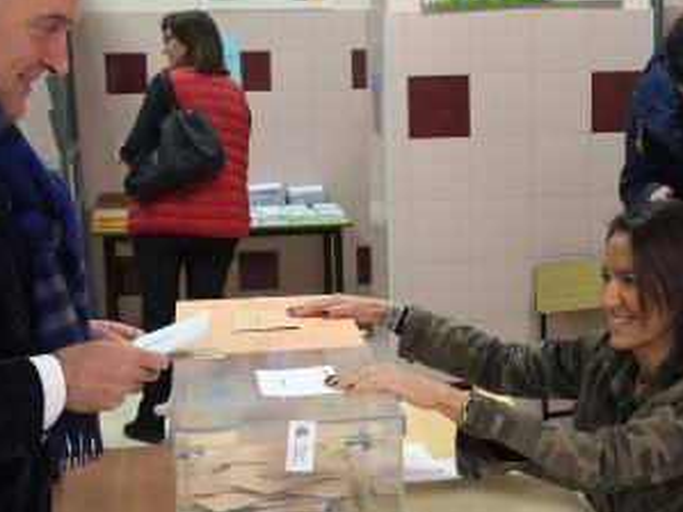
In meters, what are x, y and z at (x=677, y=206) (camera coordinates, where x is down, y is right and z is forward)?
(-0.08, 0.57, 2.37)

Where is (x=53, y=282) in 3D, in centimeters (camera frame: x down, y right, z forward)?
(4, -39, 201)

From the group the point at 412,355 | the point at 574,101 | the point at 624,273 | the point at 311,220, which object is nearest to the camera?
the point at 624,273

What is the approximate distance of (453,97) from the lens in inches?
181

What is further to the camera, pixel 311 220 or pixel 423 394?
pixel 311 220

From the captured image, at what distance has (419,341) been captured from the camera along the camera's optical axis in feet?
9.61

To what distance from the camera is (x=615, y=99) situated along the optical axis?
15.3ft

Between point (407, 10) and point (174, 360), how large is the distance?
2.04 m

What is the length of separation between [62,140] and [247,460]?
184 inches

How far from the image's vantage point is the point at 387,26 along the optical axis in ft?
14.8

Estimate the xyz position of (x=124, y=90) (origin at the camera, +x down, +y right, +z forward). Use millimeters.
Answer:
(-784, -1016, 7026)

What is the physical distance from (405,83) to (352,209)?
2720 mm

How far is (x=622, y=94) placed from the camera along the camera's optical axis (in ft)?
15.3

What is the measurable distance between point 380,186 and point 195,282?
123 cm

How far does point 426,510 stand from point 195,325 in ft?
1.80

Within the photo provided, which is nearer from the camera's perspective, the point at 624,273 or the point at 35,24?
the point at 35,24

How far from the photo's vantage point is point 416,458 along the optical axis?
2.77m

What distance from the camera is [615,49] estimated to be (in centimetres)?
461

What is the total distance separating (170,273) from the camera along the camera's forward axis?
5.70 meters

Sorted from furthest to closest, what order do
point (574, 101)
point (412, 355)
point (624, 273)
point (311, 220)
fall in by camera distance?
point (311, 220) > point (574, 101) > point (412, 355) > point (624, 273)

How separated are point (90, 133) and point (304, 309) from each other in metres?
4.09

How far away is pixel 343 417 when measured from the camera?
2.11 m

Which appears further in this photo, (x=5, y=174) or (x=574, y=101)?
(x=574, y=101)
